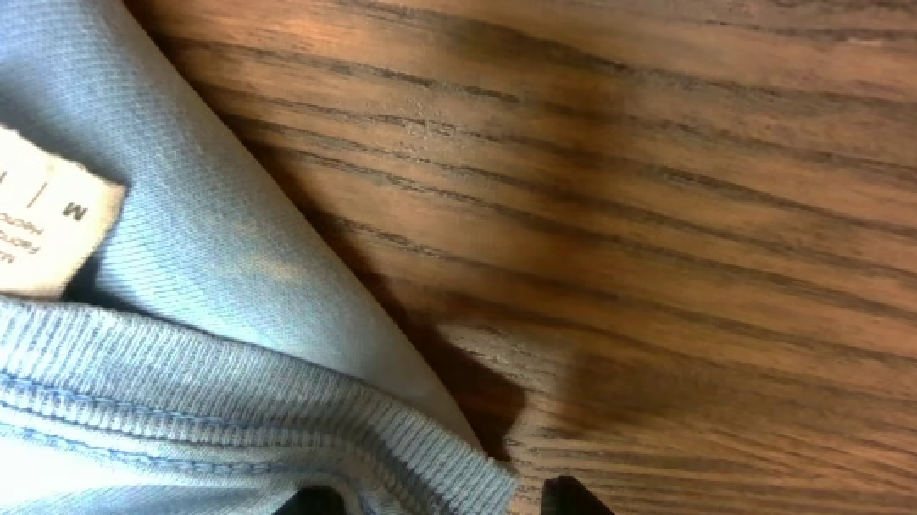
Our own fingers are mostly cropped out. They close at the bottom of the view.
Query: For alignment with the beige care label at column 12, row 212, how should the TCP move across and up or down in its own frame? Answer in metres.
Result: 0.07m left and 0.05m up
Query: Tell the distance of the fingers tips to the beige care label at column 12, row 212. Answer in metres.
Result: Around 0.08m
